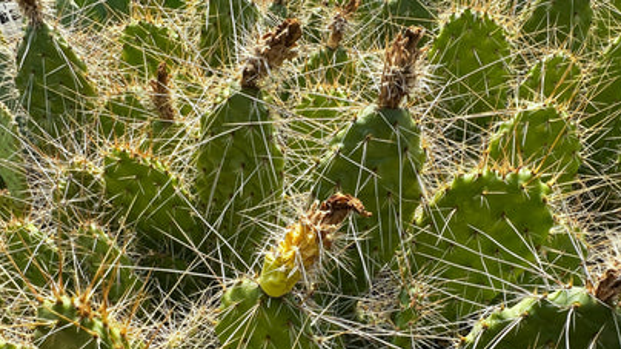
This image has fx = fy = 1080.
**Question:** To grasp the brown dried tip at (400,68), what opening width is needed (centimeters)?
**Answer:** 1.5 centimeters.

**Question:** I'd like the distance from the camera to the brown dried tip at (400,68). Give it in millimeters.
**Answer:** 489 millimeters.

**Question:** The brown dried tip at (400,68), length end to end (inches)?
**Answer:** 1.5 inches.

